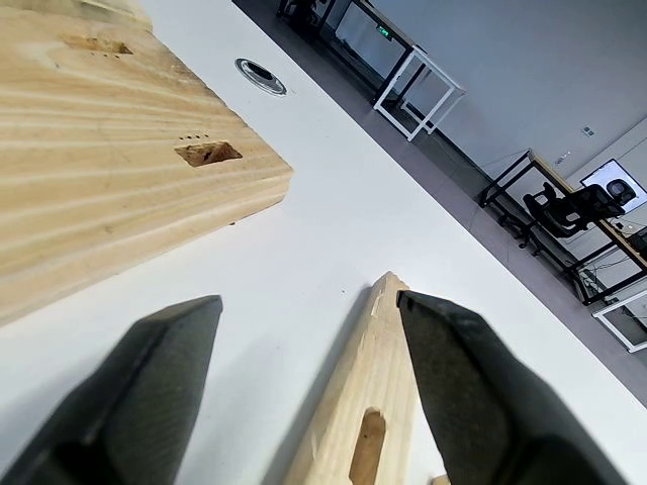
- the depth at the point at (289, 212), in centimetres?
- Maybe 21.8 cm.
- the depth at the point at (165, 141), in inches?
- Depth: 5.9 in.
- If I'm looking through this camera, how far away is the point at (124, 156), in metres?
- Around 0.131 m.
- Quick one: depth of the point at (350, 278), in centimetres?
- The point at (350, 278) sits about 21.1 cm away.
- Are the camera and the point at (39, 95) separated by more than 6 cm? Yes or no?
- Yes
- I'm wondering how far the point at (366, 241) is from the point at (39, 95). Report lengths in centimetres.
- Around 20.7 cm, point to point.
